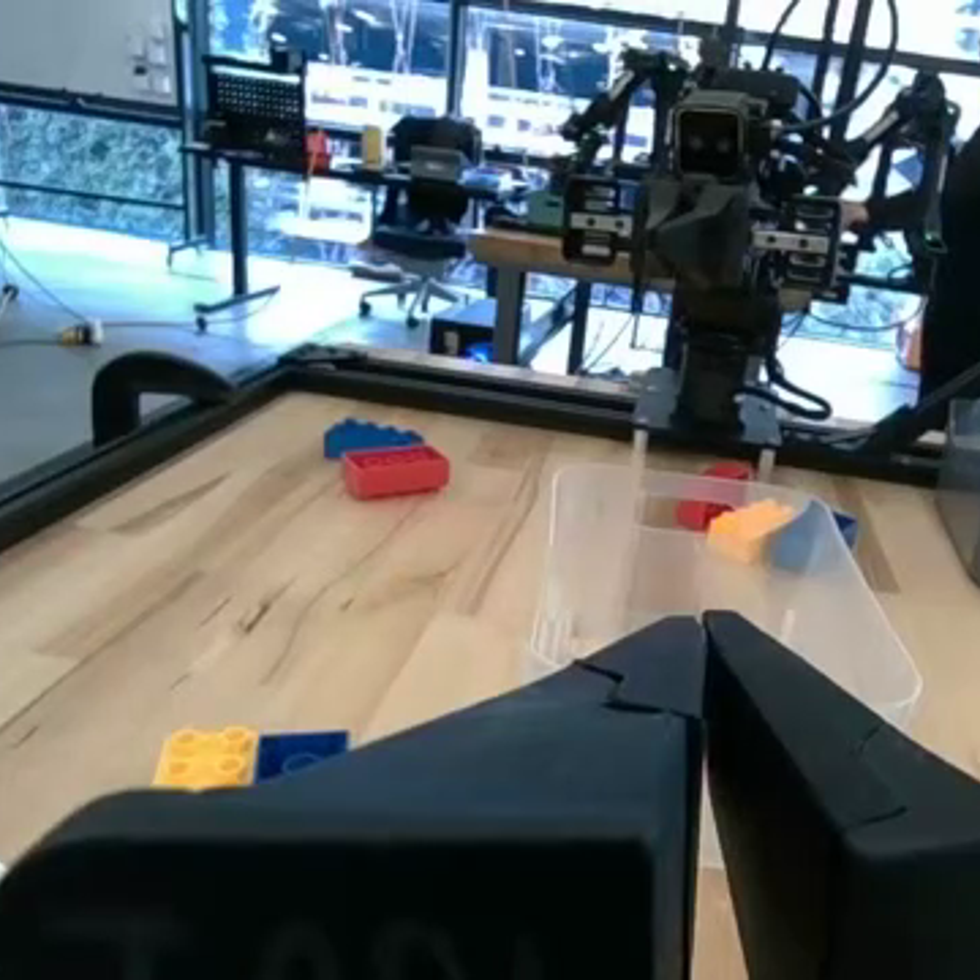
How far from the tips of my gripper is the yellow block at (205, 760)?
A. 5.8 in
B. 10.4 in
B. 10.4 in
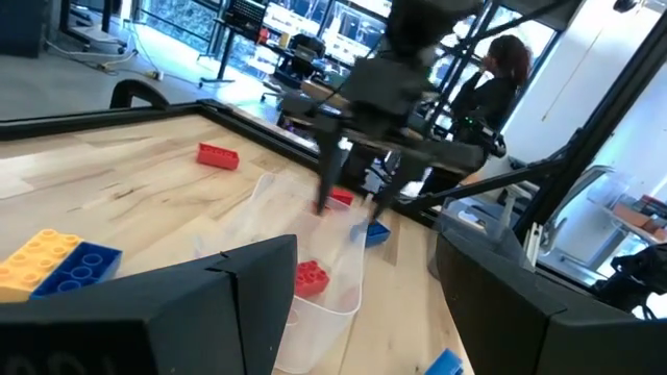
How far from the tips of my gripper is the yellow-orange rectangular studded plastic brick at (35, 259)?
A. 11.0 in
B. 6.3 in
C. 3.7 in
A. 11.0 in
